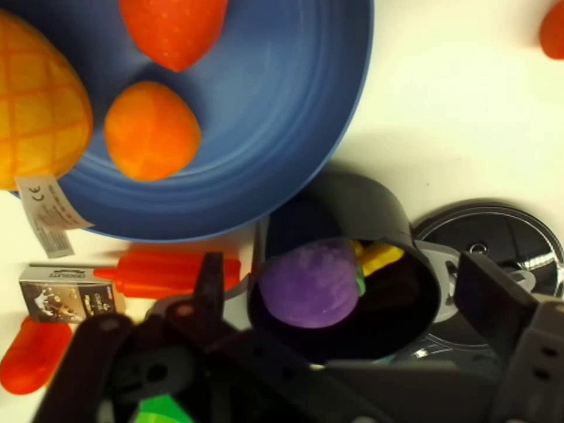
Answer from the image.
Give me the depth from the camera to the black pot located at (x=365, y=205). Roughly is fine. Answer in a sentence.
Its depth is about 26 cm.

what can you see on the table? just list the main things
blue dish, plush fruits, dark pot, lid, red bottle, small box, purple plush

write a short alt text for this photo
a robot gripper reaches over a white table with toy food, a dish and some cookware.

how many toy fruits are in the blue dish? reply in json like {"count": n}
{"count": 3}

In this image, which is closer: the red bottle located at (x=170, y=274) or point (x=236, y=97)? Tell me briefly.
Looks like point (x=236, y=97).

